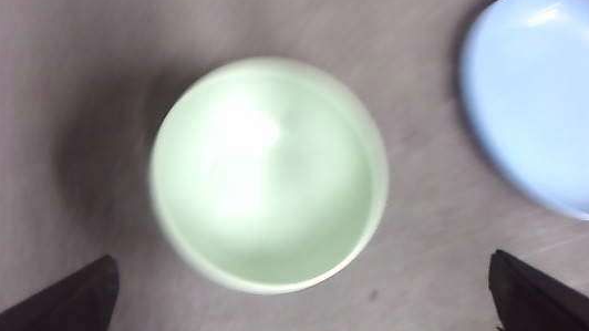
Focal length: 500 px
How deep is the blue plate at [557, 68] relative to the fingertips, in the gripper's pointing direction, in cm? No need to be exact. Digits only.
32
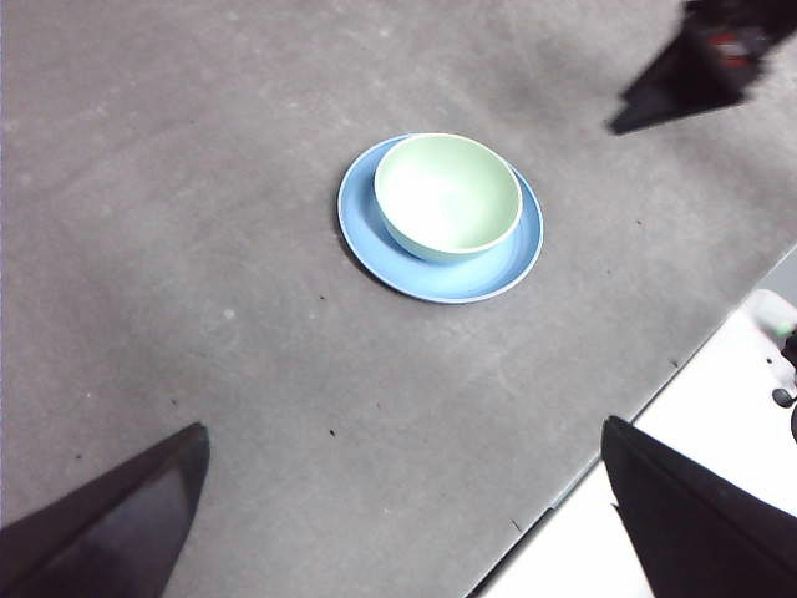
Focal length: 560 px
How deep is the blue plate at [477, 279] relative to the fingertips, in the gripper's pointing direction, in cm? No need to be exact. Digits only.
40
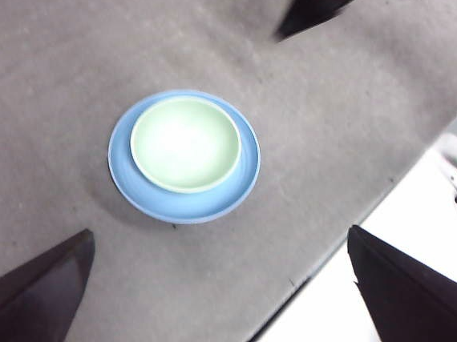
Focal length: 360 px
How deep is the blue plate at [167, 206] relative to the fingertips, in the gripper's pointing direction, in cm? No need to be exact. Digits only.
30
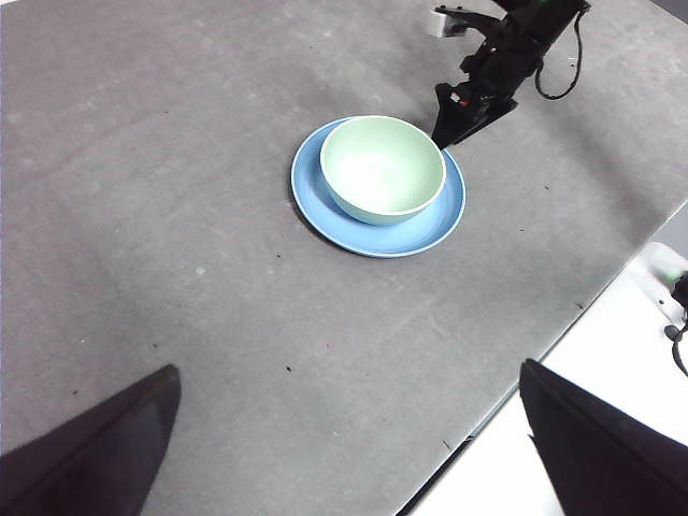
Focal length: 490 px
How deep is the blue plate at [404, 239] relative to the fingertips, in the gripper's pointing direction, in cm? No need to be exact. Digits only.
41
